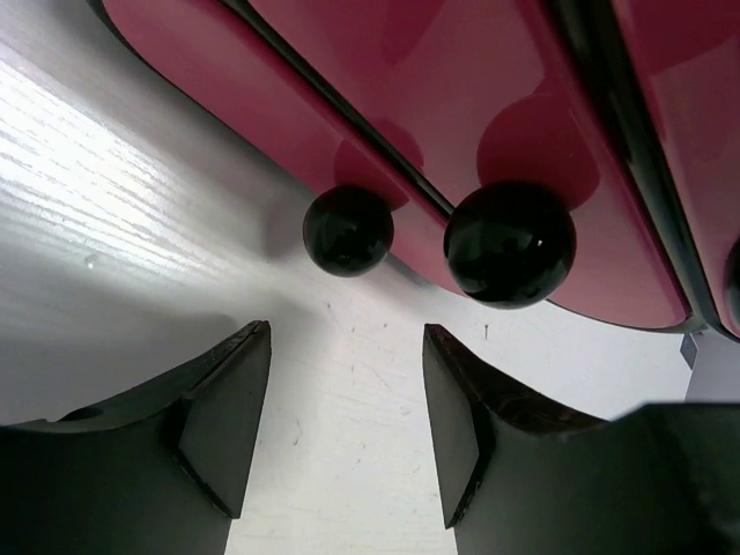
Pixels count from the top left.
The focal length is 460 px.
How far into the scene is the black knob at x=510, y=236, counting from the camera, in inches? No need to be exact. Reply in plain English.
The black knob at x=510, y=236 has a depth from the camera of 4 inches.

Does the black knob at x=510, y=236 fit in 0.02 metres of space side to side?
no

